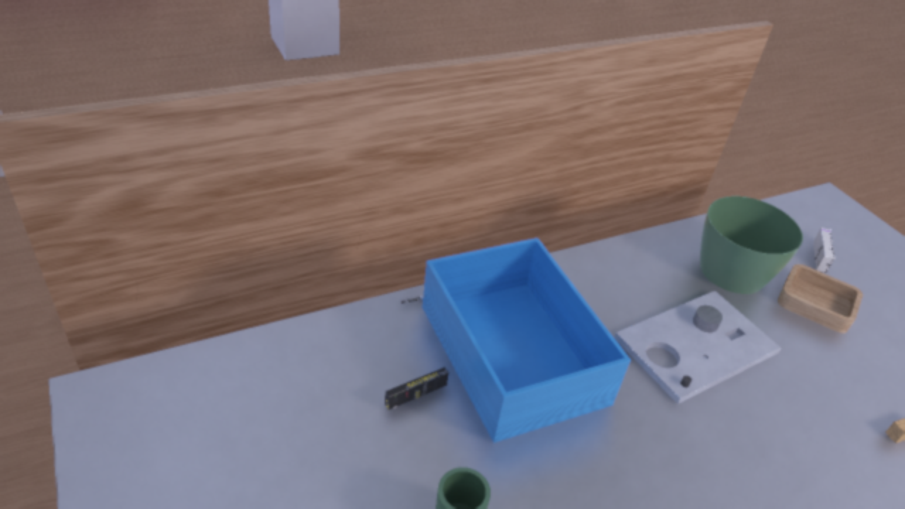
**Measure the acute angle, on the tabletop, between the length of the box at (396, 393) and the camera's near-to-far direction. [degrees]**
54

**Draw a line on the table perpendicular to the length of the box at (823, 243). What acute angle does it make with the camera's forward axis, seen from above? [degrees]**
72

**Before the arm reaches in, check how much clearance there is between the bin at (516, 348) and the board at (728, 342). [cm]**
6.6

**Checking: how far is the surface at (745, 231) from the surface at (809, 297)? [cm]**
13.9

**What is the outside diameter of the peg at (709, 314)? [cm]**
3.7

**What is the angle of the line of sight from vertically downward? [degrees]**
49

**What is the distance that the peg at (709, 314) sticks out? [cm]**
1.9

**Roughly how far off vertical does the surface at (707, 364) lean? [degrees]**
88

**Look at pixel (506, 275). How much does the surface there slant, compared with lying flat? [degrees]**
90

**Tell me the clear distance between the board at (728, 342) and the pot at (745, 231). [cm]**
2.3

